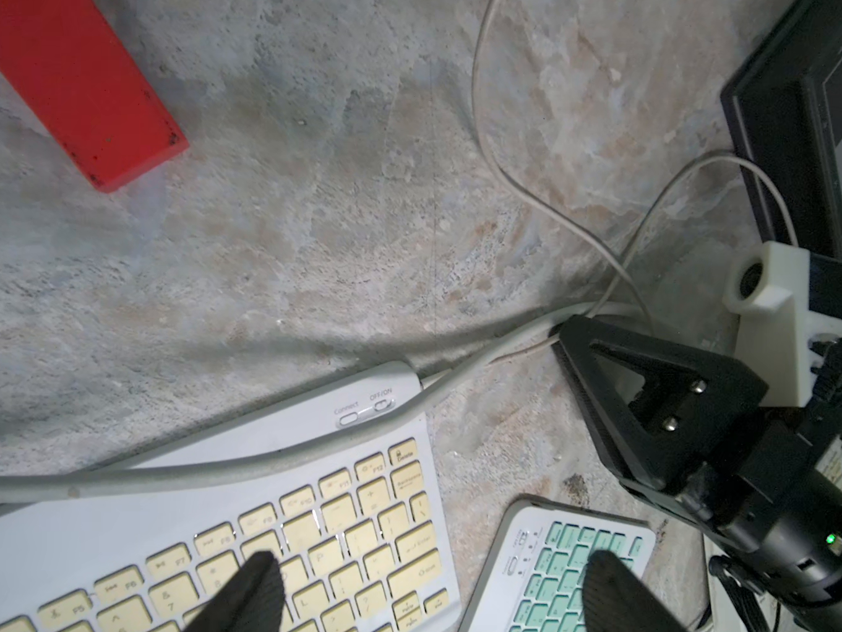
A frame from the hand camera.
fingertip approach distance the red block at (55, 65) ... 69 mm
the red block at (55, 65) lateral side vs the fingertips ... Left
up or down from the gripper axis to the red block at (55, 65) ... Up
